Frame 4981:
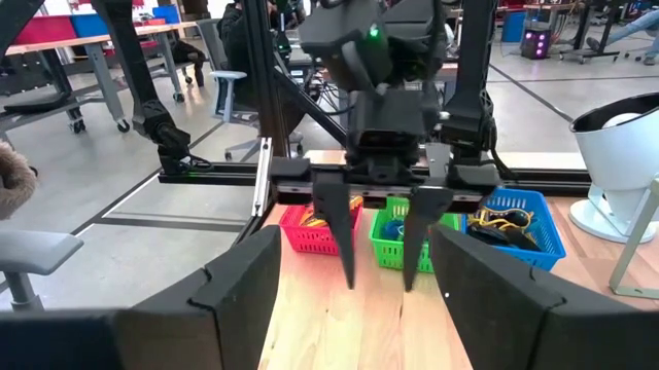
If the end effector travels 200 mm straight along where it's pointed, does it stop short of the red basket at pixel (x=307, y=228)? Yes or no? Yes.
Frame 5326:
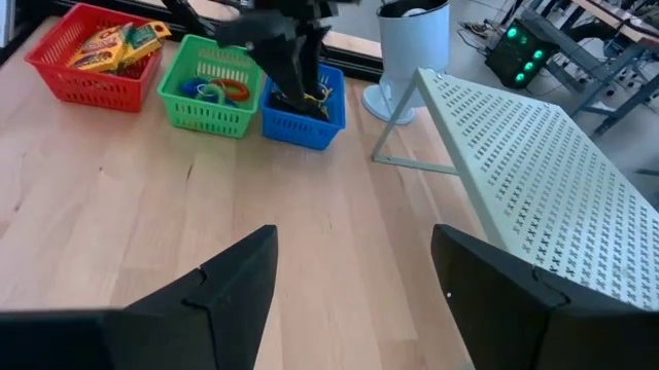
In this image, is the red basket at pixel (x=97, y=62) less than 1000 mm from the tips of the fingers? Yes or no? Yes.
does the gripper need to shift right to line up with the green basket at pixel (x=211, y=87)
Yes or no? No.
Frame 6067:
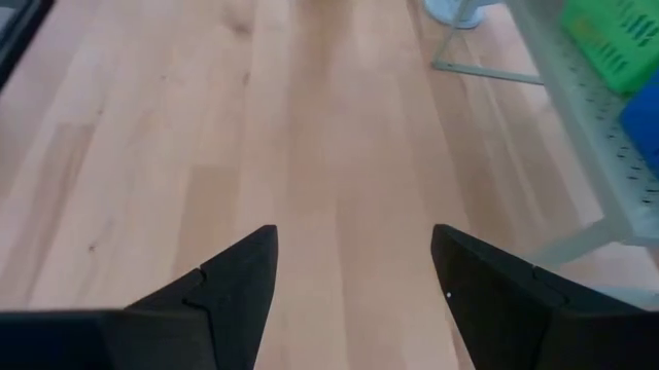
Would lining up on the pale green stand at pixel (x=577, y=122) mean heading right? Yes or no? Yes.
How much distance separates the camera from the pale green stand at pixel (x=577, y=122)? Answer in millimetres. 222
